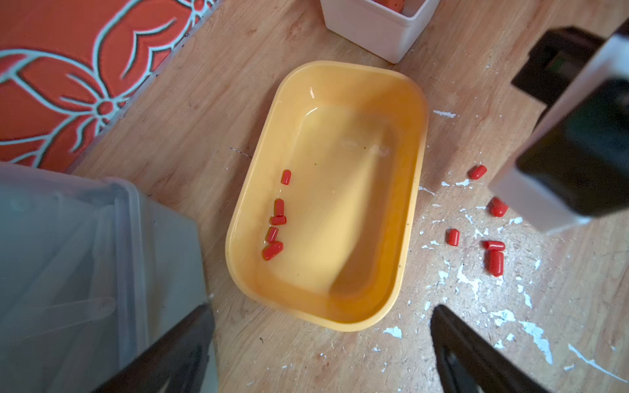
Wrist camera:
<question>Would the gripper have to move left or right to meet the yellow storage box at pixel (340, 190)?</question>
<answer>Right</answer>
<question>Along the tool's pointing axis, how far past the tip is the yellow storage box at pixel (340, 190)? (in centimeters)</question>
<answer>18.5 centimeters</answer>
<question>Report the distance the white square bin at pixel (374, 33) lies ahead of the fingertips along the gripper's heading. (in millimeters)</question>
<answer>292 millimeters</answer>
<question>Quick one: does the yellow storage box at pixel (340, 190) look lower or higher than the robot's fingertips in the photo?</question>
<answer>Higher</answer>
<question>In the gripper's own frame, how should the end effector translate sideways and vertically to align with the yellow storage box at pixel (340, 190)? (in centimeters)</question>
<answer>Right by 2.9 centimeters / down by 3.6 centimeters</answer>
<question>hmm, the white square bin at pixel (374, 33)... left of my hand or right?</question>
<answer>Right</answer>
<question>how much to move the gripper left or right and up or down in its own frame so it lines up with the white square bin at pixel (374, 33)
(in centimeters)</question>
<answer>Right by 7.8 centimeters / up by 13.1 centimeters</answer>
